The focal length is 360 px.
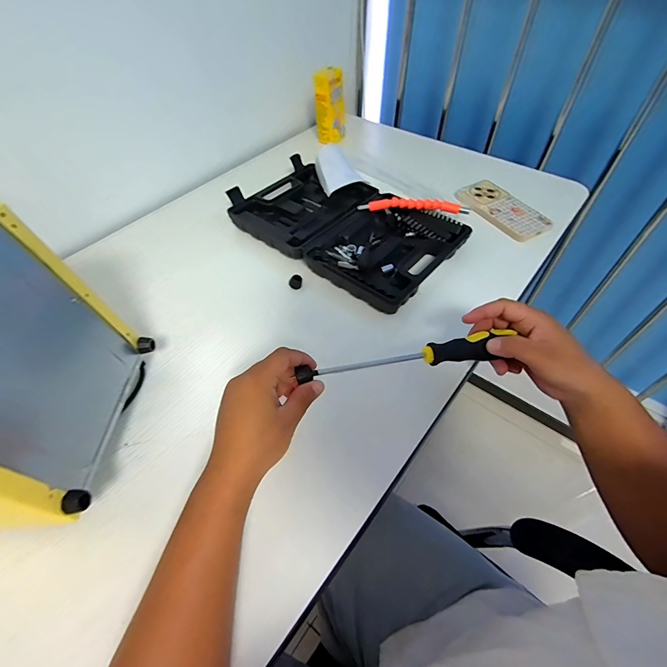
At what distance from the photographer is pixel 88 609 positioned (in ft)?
1.005

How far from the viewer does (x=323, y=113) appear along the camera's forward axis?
75.6cm

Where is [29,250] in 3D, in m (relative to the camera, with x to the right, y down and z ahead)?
(-0.250, -0.068, 0.293)

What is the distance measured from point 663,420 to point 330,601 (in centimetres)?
113.9

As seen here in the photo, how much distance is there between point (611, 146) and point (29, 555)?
3.721ft

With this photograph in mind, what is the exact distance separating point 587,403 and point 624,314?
1.269m

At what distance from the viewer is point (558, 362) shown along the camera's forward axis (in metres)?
0.322

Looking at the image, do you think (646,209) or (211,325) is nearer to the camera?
(211,325)

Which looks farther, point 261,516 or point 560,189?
point 560,189

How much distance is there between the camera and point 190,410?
41.1cm

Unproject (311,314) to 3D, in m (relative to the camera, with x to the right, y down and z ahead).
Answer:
(-0.031, -0.027, 0.498)

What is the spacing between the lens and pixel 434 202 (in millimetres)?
549

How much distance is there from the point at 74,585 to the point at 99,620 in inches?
1.47

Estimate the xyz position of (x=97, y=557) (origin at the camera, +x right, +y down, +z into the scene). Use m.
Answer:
(-0.215, 0.204, 0.324)

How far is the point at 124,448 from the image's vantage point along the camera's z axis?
37.3 centimetres

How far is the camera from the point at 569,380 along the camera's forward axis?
324mm

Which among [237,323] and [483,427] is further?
[483,427]

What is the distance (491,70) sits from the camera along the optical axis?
75.0cm

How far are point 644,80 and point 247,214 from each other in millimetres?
757

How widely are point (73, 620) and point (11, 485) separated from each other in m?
0.145

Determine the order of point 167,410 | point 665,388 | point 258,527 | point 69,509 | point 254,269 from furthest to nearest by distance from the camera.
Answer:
point 665,388 → point 254,269 → point 167,410 → point 258,527 → point 69,509

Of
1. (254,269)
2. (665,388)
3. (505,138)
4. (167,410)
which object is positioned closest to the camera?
(167,410)

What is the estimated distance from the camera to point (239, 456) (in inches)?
10.49
